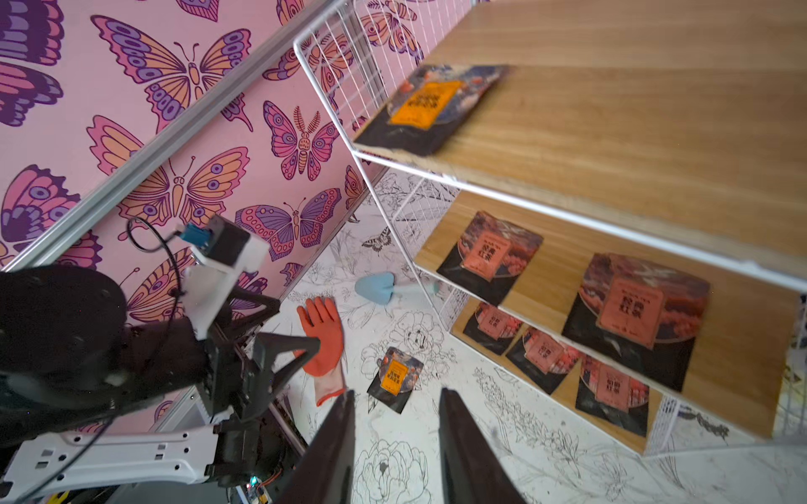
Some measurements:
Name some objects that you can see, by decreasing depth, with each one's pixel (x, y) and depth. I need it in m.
light blue plastic scoop: [379, 288], 0.643 m
black snack pouch: [396, 378], 0.527 m
black snack pouch: [494, 329], 0.498 m
black snack pouch: [547, 361], 0.446 m
black snack pouch: [605, 392], 0.401 m
black snack pouch: [489, 256], 0.309 m
black snack pouch: [646, 316], 0.229 m
black snack pouch: [427, 107], 0.196 m

